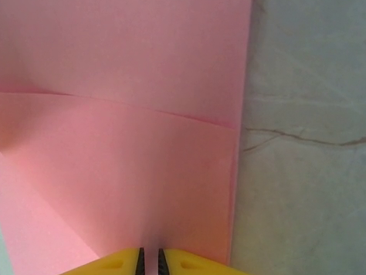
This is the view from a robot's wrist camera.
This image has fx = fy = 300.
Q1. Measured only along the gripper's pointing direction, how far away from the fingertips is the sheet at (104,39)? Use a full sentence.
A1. The axial distance from the jaws to the sheet at (104,39) is 8mm.

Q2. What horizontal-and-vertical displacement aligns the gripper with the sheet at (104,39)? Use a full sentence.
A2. For the TCP to aim directly at the sheet at (104,39), the required in-plane correction is 12mm left and 64mm up.

